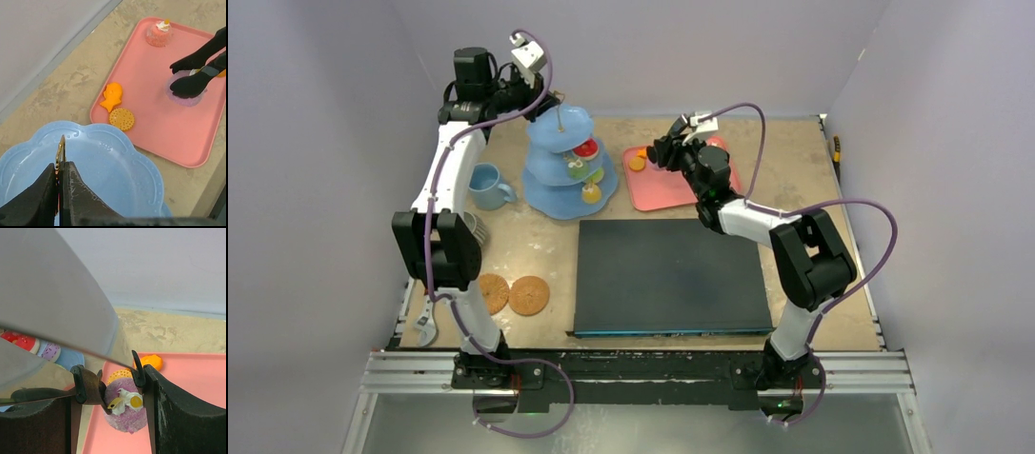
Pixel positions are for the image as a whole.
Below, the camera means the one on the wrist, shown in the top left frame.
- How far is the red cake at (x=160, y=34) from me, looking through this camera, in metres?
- 0.547 m
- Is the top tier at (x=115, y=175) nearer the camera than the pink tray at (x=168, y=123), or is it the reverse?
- the top tier
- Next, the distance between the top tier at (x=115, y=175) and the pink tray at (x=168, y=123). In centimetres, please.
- 27.8 cm
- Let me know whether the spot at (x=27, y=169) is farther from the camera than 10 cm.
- yes
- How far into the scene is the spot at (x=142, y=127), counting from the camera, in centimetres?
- 47.7 cm
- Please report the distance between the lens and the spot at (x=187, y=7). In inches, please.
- 24.8 in
